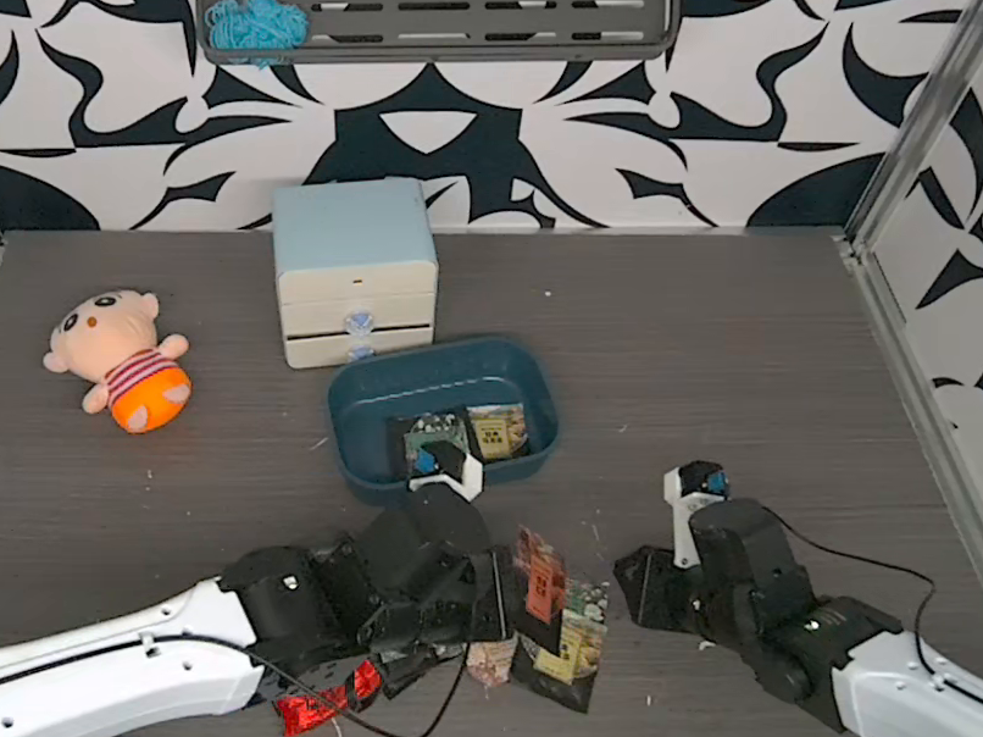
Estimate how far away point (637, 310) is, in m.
1.20
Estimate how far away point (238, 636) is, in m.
0.52
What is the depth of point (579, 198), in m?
1.22
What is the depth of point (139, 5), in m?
1.00
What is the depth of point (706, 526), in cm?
69.4
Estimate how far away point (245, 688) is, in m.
0.51
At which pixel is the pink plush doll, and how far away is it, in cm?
(114, 342), 102.0 cm
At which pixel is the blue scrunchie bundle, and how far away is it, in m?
(264, 20), 0.925 m
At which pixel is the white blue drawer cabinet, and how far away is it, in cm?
(357, 261), 98.6 cm
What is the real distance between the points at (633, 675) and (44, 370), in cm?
69.0
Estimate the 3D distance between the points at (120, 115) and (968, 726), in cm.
101.4
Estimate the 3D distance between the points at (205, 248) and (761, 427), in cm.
72.4
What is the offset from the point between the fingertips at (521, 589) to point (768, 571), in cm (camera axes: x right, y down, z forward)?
16.8, -3.5, -7.7
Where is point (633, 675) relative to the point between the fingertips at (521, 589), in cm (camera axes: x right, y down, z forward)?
12.4, 11.4, 11.8
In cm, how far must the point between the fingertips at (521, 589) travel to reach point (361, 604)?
22.5
